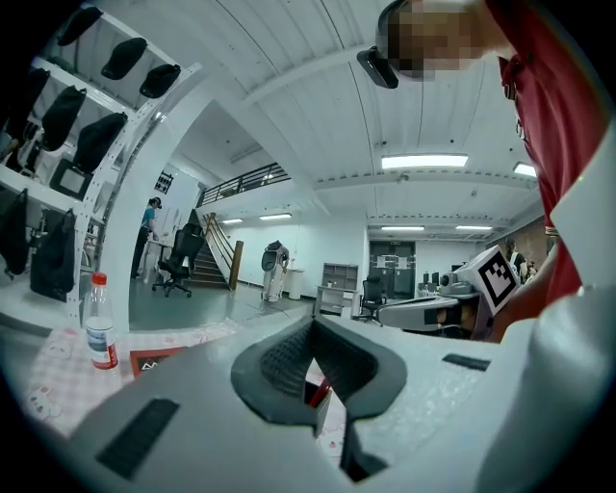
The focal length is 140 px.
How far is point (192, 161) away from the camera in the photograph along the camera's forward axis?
499.5 centimetres

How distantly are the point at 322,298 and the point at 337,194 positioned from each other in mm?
2595

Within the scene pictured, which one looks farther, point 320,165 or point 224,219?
point 224,219

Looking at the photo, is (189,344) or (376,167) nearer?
(189,344)

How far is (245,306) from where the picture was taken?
7.420ft

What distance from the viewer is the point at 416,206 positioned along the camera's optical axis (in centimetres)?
321.2

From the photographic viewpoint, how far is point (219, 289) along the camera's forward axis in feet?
9.853

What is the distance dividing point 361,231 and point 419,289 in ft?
11.125

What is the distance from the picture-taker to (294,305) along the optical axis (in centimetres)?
293.3

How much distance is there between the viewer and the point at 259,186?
3.945 metres

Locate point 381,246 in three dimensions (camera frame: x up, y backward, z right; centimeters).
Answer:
(-1.1, -562.8, 298.0)

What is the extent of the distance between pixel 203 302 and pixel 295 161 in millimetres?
2761

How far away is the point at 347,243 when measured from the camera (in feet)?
12.257

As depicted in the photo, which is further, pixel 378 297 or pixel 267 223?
pixel 267 223

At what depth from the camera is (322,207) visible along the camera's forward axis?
11.720 ft

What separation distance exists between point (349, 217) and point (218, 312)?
11.845ft

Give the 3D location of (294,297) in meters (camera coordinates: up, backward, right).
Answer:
(-1.306, -3.570, -0.383)
